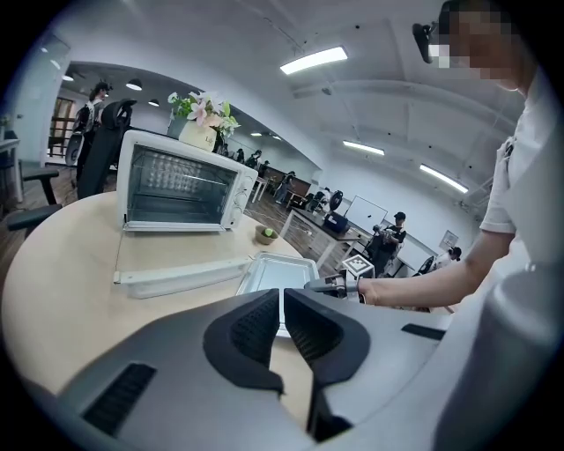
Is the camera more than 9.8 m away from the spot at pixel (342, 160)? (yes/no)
No.
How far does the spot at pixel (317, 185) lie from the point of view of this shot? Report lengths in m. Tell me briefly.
Close to 5.17 m.
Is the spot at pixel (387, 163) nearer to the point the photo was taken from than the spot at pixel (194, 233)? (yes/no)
No.
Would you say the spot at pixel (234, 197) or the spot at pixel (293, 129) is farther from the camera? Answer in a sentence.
I think the spot at pixel (293, 129).
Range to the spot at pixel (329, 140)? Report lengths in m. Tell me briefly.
4.44 m or so.
